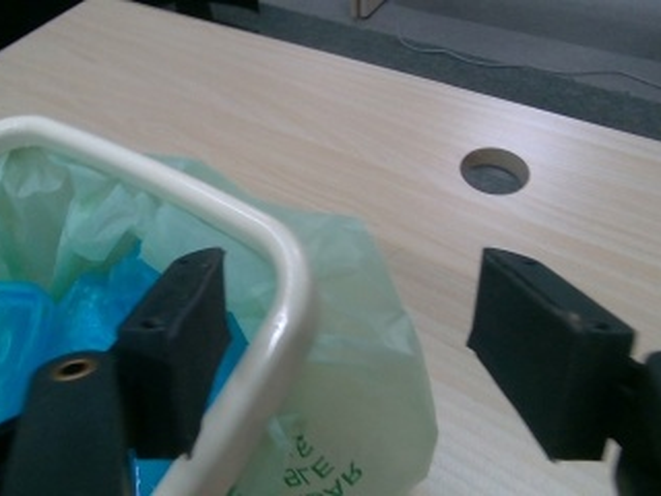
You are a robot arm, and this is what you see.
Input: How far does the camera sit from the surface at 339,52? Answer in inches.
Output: Around 62.4 in
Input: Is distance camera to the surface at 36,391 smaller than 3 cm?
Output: No
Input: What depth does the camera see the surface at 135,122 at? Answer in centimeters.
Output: Around 40.6 cm
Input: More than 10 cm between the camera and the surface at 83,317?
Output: Yes
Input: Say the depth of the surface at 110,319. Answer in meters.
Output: Around 0.164 m
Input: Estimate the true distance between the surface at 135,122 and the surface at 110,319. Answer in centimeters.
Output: Around 29.8 cm
